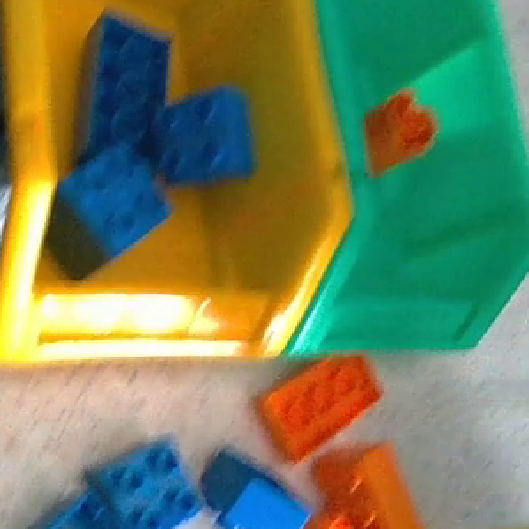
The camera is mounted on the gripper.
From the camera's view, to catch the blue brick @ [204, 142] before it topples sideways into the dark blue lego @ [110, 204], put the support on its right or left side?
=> left
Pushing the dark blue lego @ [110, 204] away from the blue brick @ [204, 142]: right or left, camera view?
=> left
